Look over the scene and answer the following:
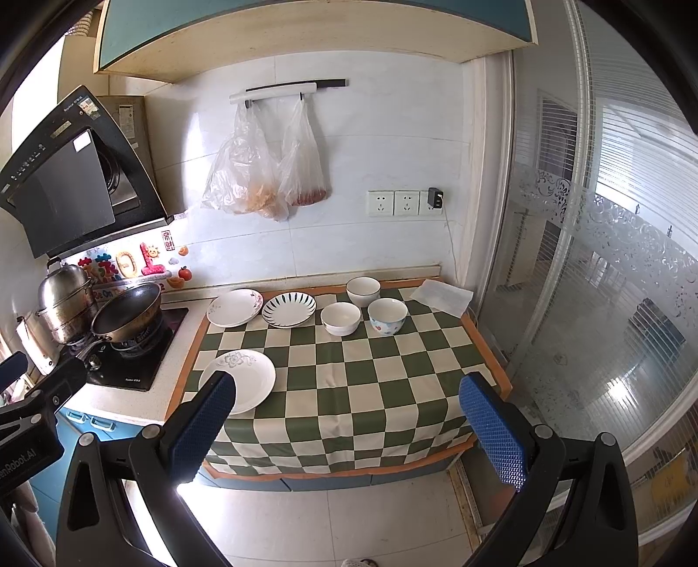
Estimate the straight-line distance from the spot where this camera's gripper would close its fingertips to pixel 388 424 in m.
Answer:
0.511

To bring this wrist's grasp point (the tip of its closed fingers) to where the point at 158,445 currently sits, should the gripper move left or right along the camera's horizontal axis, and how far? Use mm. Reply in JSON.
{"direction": "left", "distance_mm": 59}

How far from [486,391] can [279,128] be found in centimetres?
81.5

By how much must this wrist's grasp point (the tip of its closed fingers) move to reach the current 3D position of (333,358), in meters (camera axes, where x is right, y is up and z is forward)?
(-0.037, -0.132, 0.575)

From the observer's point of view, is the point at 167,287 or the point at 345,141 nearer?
the point at 345,141

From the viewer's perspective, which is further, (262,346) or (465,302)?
(465,302)

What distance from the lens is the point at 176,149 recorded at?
25.59 inches

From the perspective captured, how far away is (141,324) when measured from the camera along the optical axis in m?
0.644

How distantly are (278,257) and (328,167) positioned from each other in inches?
13.89

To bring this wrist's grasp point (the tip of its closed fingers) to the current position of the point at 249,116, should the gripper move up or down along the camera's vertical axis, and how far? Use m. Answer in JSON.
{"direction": "up", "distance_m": 0.535}

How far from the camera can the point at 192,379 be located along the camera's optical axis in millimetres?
636

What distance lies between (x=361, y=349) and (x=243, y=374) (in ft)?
1.081

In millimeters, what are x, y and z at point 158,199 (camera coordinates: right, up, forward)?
(-574, 290, 639)

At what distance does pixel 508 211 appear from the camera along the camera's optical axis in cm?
67.8

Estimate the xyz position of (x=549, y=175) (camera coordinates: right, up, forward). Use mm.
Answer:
(494, 291, 477)

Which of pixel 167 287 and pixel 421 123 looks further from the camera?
pixel 167 287

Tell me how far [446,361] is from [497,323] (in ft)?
1.006

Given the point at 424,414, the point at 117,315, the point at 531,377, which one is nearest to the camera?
the point at 424,414

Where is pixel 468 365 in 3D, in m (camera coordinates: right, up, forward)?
(0.323, -0.189, 0.650)

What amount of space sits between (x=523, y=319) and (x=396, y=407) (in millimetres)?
467

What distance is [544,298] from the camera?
58.3cm

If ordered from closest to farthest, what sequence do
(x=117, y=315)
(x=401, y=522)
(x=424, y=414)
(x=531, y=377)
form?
1. (x=424, y=414)
2. (x=531, y=377)
3. (x=117, y=315)
4. (x=401, y=522)

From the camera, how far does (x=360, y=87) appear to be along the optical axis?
2.064 feet

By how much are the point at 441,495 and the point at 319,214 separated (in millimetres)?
1306

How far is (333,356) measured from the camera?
71.1cm

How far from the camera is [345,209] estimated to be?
0.854 metres

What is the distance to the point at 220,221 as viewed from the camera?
82.0cm
